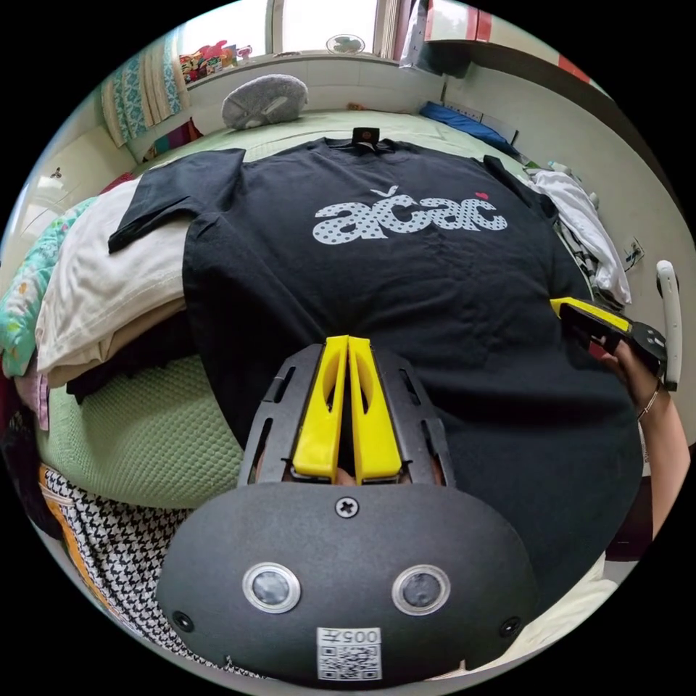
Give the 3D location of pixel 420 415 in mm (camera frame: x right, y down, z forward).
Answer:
(28, 25, 78)

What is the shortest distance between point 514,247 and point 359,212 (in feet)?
0.749

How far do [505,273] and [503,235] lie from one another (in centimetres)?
9.1

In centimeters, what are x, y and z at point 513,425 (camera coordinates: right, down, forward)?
(15.8, 7.1, 15.3)

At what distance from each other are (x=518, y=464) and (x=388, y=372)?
17.7 centimetres

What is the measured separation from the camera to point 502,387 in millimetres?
158

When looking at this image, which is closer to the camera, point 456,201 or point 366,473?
point 366,473

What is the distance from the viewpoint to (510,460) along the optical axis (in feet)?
0.460

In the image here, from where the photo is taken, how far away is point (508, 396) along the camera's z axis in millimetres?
156

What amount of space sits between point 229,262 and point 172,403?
0.142 meters

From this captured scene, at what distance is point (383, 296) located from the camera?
7.17 inches

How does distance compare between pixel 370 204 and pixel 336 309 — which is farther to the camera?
pixel 370 204

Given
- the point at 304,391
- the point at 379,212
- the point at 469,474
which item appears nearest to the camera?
the point at 304,391

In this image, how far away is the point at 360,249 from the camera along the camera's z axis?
0.200 metres

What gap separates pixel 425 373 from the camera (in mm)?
161

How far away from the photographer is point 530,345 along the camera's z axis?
0.172 meters

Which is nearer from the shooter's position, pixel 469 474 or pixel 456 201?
pixel 469 474

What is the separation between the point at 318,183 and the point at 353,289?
211mm

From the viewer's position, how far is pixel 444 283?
0.187 metres

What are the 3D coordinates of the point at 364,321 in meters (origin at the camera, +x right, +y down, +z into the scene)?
(0.012, -0.028, 0.176)

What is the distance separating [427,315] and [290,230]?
179mm

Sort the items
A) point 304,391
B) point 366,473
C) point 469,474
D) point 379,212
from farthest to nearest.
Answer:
point 379,212
point 469,474
point 304,391
point 366,473

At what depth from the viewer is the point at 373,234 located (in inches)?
8.21
